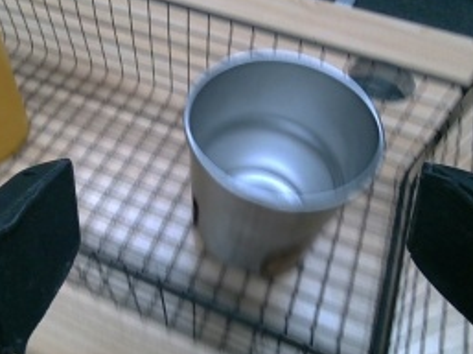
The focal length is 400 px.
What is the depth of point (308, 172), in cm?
21.3
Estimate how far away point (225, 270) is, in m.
0.209
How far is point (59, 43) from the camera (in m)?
0.312
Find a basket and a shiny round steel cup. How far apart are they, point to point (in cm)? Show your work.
Basket: pixel (346, 323), depth ≈ 19.5 cm
Shiny round steel cup: pixel (284, 129), depth ≈ 21.1 cm
Difference across the image ≈ 10.0 cm
Depth difference = 21.1 − 19.5 = 1.6 cm
Straight-line distance = √(difference across the image² + depth difference²) = √(10.0² + 1.6²) = 10.1 cm
